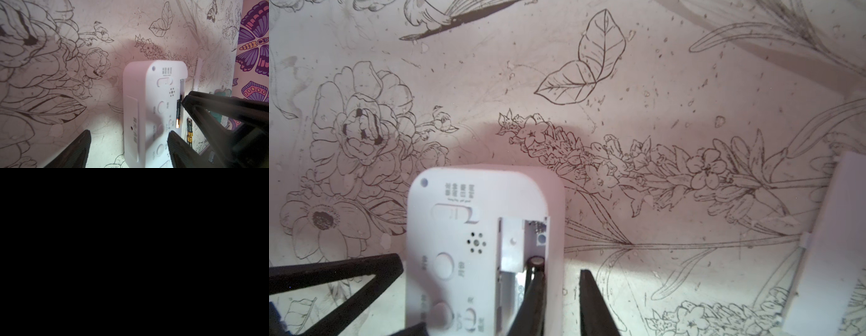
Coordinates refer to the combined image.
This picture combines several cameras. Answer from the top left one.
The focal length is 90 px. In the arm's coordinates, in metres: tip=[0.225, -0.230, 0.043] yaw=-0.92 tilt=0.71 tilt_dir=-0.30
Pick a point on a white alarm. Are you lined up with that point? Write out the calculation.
White alarm: at (145, 109)
Where the gripper would land, going straight down: (115, 122)
Gap right in the image ≈ 0.008 m
Gap up in the image ≈ 0.028 m
Image right, in the arm's axes = (cos(yaw), sin(yaw)) = (cos(-0.92), sin(-0.92)) = (0.606, -0.796)
Image up, in the arm's axes = (-sin(yaw), cos(yaw)) = (0.796, 0.606)
Move = gap right × image right + gap up × image up = 0.008 × (0.606, -0.796) + 0.028 × (0.796, 0.606) = (0.027, 0.011) m
Target = tip + move = (0.225, -0.230) + (0.027, 0.011) = (0.252, -0.219) m
Length of the move = √(0.027² + 0.011²) = 0.029 m
Lined up (within 0.02 m)? 0.029 ≥ 0.02, so no
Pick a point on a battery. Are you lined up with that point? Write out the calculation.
Battery: at (178, 110)
Where the gripper would land, going straight down: (115, 122)
Gap right in the image ≈ 0.068 m
Gap up in the image ≈ 0.014 m
Image right, in the arm's axes = (cos(yaw), sin(yaw)) = (cos(-0.92), sin(-0.92)) = (0.606, -0.796)
Image up, in the arm's axes = (-sin(yaw), cos(yaw)) = (0.796, 0.606)
Move = gap right × image right + gap up × image up = 0.068 × (0.606, -0.796) + 0.014 × (0.796, 0.606) = (0.052, -0.046) m
Target = tip + move = (0.225, -0.230) + (0.052, -0.046) = (0.277, -0.276) m
Length of the move = √(0.052² + (-0.046)²) = 0.069 m
Lined up (within 0.02 m)? 0.069 ≥ 0.02, so no
